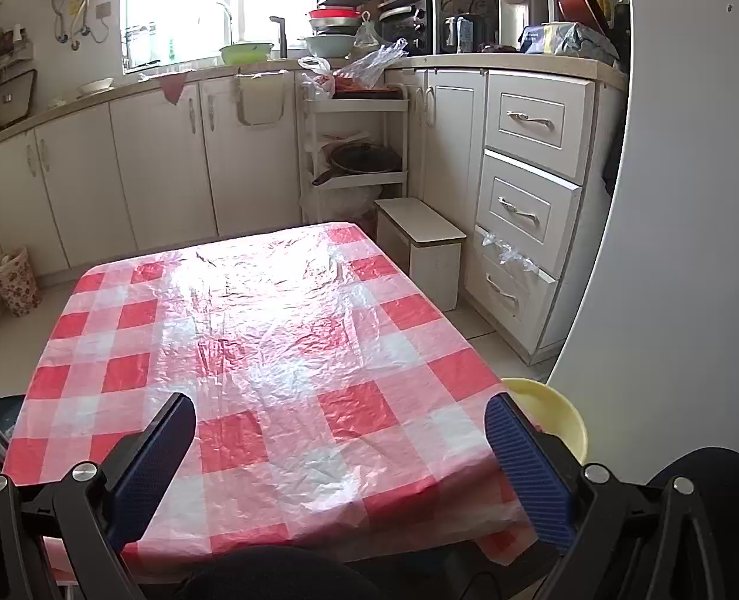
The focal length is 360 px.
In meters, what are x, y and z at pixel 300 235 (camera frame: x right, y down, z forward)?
(-0.116, -0.110, 0.601)

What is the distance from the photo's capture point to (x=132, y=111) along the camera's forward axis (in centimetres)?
102.3

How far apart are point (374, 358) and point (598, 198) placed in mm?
642

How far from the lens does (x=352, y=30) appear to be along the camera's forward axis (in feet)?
4.314

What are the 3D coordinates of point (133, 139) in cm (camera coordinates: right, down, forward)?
(-90.2, -62.6, 108.2)

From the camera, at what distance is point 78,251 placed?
1.196 meters

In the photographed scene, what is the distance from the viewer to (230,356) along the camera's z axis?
35.7cm

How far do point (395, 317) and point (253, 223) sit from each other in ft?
3.967

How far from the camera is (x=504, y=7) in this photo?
84.1cm

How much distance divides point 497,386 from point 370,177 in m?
1.110

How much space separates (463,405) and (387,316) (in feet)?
0.496

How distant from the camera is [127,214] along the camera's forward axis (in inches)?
48.25

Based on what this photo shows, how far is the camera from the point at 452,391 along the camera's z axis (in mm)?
319

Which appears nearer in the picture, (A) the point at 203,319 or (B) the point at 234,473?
(B) the point at 234,473

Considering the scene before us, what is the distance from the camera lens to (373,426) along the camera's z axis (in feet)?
0.946

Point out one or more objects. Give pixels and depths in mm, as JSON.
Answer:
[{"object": "thin bag", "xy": [370, 61], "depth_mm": 1116}, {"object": "table", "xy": [276, 336], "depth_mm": 386}]

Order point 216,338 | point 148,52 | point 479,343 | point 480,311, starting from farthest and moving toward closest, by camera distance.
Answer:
point 148,52
point 480,311
point 479,343
point 216,338
